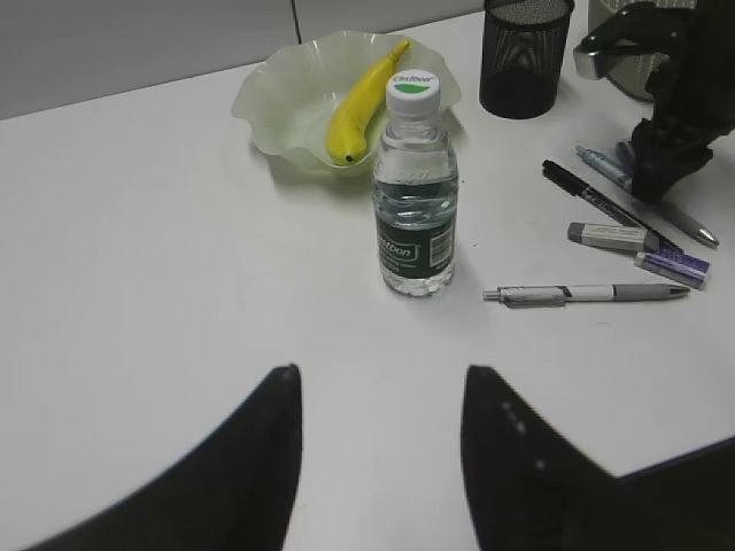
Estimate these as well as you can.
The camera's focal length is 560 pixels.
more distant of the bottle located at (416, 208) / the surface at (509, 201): the surface at (509, 201)
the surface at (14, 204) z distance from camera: 548 mm
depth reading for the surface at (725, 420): 349 mm
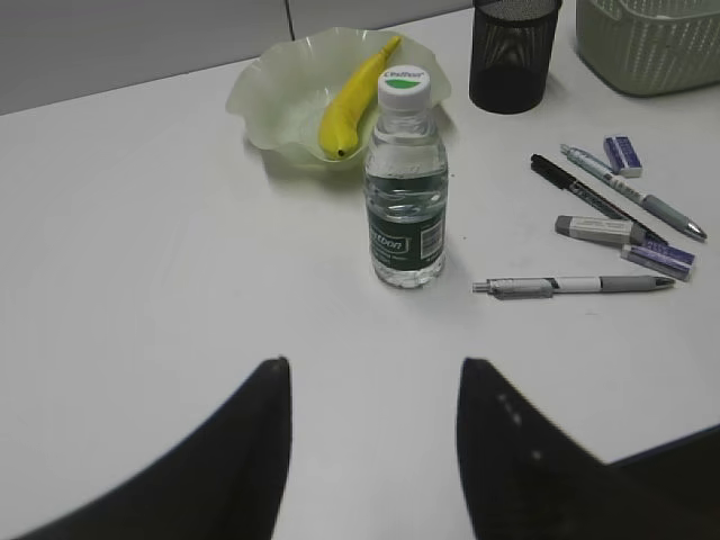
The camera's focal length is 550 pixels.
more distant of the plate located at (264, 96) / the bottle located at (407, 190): the plate
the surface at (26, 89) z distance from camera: 632 mm
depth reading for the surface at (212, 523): 66 mm
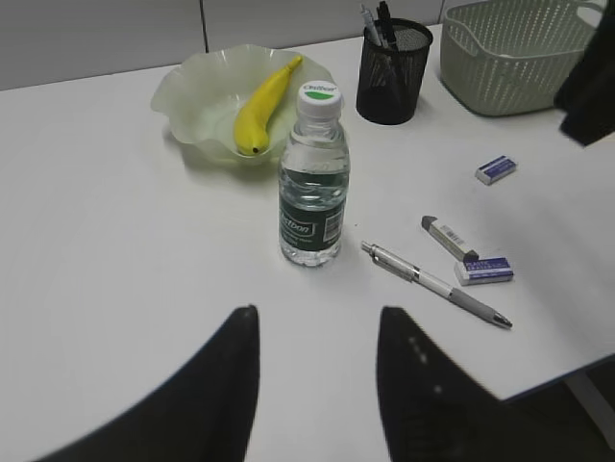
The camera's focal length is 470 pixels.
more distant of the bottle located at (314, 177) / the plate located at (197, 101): the plate
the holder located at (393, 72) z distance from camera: 547 mm
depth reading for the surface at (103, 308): 400 mm
